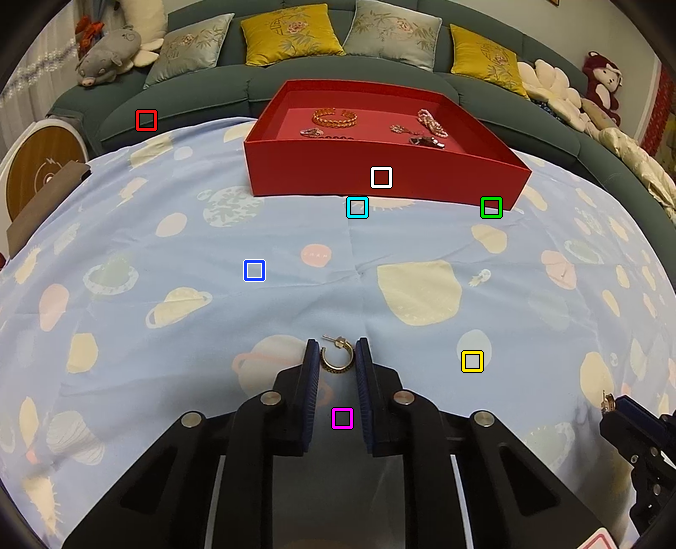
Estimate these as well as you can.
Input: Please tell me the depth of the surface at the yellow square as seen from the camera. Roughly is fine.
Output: Approximately 5 inches.
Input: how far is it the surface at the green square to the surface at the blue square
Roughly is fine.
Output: Approximately 8 inches.
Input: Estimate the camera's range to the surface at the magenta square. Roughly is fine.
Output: Approximately 4 inches.
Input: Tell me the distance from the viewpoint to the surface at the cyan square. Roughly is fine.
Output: Approximately 8 inches.
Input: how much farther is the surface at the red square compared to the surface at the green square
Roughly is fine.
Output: Approximately 17 inches.
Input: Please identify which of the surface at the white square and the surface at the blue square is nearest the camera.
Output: The surface at the blue square.
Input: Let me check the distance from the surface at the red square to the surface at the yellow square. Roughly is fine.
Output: Approximately 43 inches.
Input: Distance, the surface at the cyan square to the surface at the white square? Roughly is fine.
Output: Approximately 1 inch.
